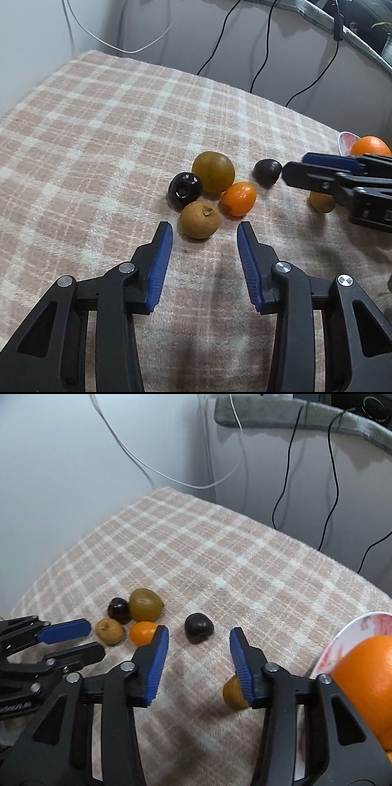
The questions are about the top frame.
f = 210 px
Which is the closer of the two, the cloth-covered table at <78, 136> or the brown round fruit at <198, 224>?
The brown round fruit

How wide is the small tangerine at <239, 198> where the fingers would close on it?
0.031 m

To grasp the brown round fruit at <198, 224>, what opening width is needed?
0.026 m

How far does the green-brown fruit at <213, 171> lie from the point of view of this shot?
0.154 m

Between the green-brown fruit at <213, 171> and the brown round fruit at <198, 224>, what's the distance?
0.044 m

